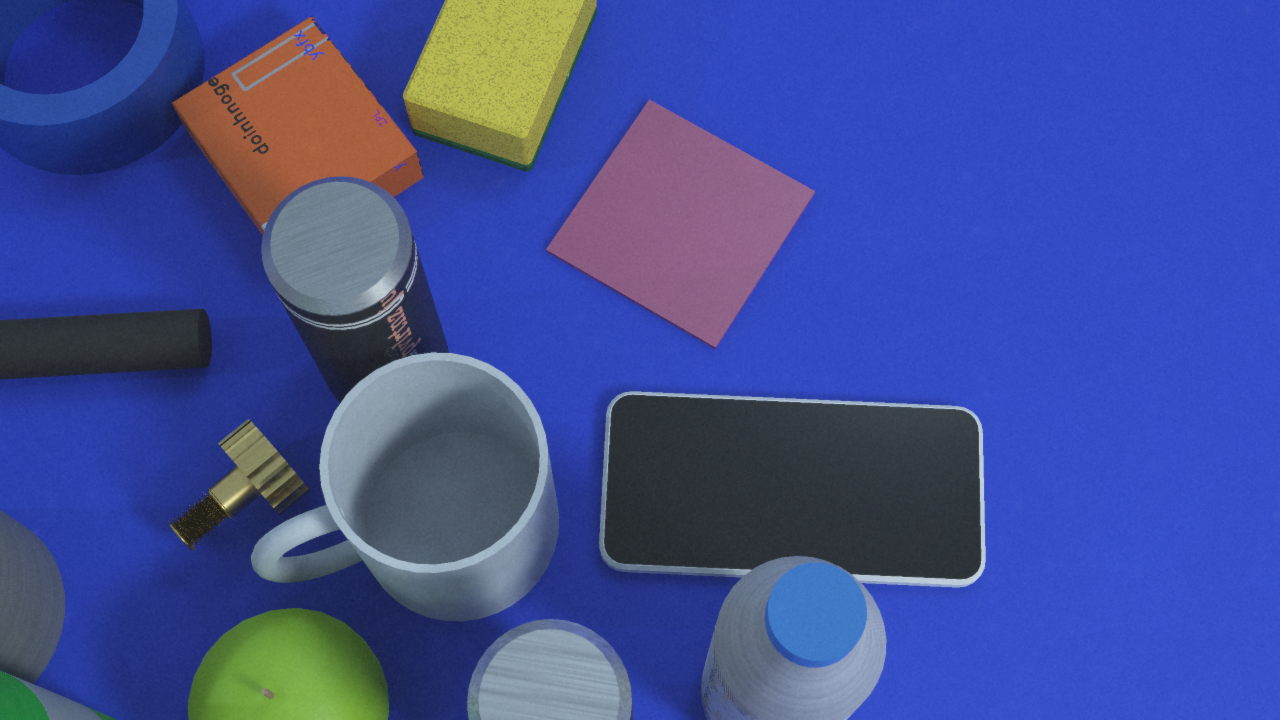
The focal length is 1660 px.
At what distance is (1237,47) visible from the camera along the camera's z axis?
2.497 ft

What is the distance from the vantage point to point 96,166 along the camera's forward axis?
732 mm

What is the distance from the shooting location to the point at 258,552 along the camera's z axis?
60.7 centimetres

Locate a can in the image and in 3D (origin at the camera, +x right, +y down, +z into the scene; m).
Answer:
[350,279], at (-0.101, -0.028, 0.578)

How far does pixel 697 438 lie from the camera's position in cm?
69.1

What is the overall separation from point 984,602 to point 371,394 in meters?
0.26

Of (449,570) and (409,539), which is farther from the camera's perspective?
(409,539)

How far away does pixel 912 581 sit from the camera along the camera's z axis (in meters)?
0.67

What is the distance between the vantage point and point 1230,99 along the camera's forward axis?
0.75 m

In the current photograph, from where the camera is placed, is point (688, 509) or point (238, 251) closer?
point (688, 509)

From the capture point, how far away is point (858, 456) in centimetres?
68.8

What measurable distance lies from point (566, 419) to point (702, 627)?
0.342ft

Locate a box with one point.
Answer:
(294, 123)

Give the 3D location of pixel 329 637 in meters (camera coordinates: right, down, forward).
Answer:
(-0.115, 0.102, 0.614)

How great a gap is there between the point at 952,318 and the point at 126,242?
1.184 feet

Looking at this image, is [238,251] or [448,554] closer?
[448,554]

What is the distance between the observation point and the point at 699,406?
27.37 inches

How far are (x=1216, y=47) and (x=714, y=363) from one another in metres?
0.28

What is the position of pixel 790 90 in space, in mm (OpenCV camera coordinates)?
(68, -122, 753)
